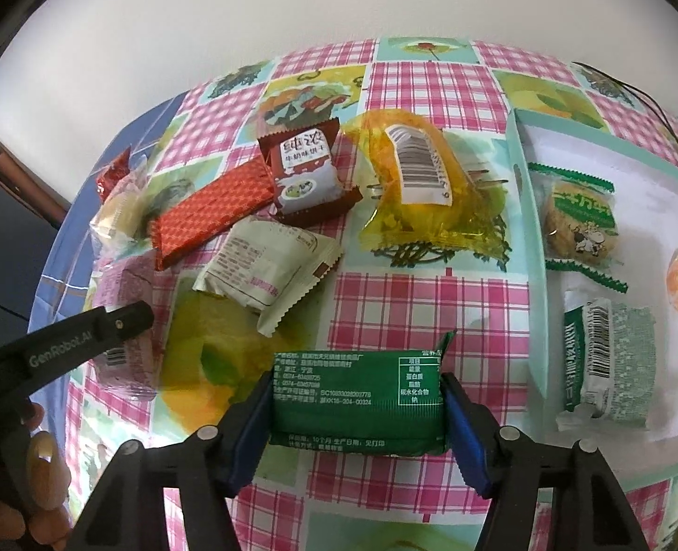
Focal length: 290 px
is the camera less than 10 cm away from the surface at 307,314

No

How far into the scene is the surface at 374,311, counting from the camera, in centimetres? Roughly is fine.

Estimated at 15 cm.

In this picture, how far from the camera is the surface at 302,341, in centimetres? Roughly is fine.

It's 15 cm away.

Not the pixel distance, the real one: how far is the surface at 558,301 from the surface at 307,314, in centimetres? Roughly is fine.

I'd say 14 cm.

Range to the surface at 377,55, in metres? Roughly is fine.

0.25 m or so.

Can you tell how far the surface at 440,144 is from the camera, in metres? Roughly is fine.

0.13 m or so.

